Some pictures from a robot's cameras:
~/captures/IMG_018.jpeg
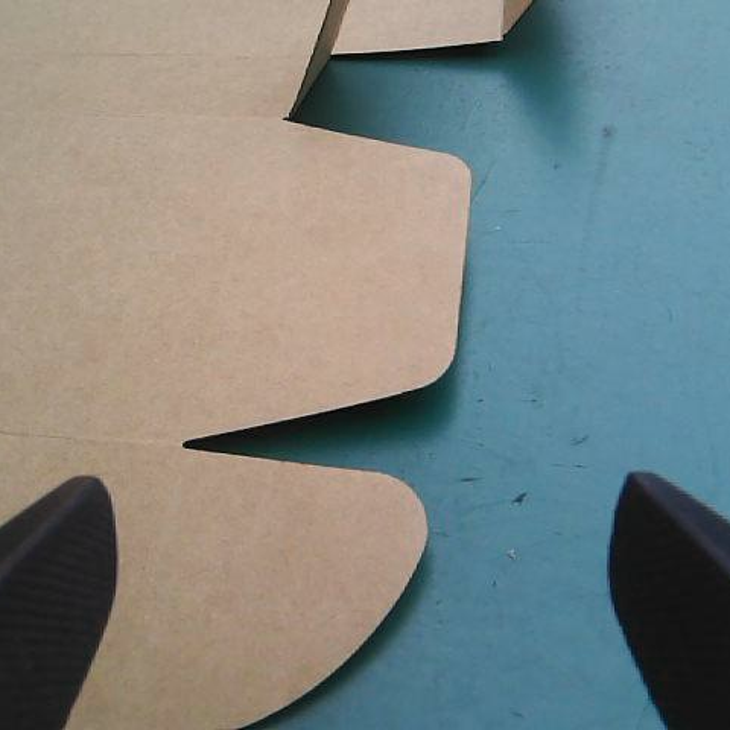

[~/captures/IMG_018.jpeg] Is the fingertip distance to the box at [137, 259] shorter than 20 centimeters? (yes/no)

no

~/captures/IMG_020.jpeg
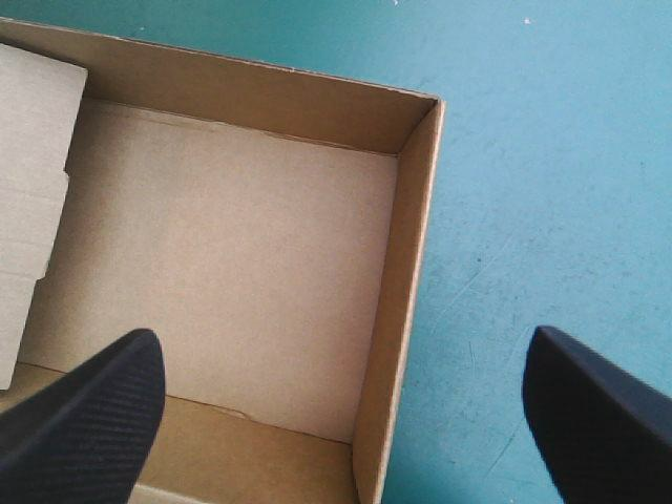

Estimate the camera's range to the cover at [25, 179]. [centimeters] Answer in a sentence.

The camera sees the cover at [25, 179] at a depth of 27.1 centimeters.

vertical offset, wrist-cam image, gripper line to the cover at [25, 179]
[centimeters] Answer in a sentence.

In the tool frame, the cover at [25, 179]'s up/down displacement from the approach line is 0.1 centimeters up.

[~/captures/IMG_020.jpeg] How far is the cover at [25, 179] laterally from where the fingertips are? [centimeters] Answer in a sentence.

The left/right gap between the gripper fingers and the cover at [25, 179] measures 16.2 centimeters to the left.

